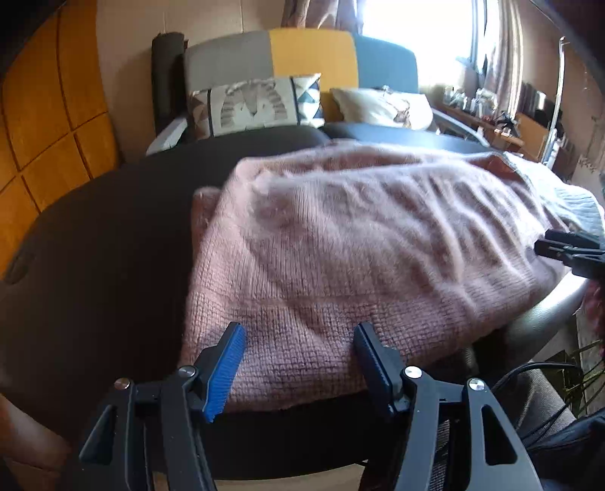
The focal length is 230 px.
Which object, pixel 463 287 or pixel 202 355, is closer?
pixel 202 355

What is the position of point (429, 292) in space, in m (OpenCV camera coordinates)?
(0.079, 0.018, 0.122)

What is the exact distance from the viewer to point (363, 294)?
12.8 centimetres

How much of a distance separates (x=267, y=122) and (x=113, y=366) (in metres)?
0.853

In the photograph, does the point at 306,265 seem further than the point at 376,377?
Yes

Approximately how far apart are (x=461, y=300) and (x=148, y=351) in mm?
217

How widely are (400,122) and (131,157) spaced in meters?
1.431

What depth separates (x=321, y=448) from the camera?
0.101 metres

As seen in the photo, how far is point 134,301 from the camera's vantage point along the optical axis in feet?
0.550

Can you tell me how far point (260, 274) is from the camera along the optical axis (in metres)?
0.142

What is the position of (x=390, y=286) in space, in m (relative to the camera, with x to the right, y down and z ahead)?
(0.055, 0.014, 0.129)

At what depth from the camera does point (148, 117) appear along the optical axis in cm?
88.0

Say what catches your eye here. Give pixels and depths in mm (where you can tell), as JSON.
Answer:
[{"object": "dark round worktop", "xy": [94, 241]}, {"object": "pink knit sweater", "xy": [359, 241], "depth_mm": 150}]

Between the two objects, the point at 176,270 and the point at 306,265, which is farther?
the point at 176,270

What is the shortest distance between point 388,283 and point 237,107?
85.9cm

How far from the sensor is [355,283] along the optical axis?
13.2 centimetres

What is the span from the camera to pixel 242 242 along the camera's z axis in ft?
0.526

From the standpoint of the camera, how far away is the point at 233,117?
705mm
